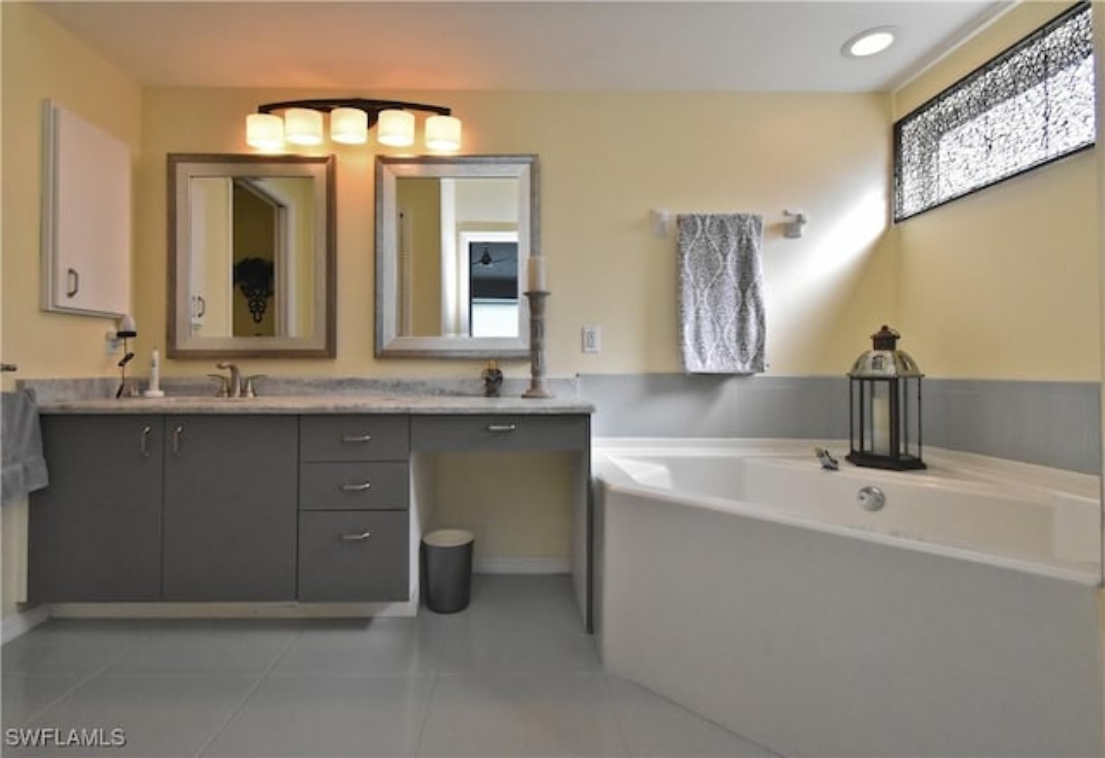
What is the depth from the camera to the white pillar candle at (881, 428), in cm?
190.8
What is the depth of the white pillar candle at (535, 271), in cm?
195.8
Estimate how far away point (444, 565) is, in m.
1.829
